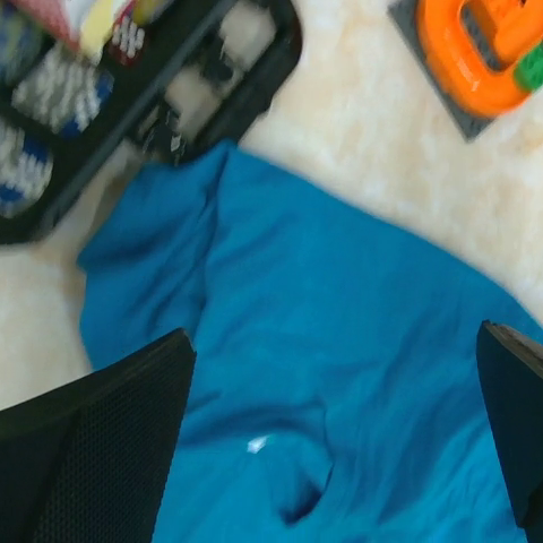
For the fingertips to be even with the fabric at (337,447), the arm must advance 61 millimeters.
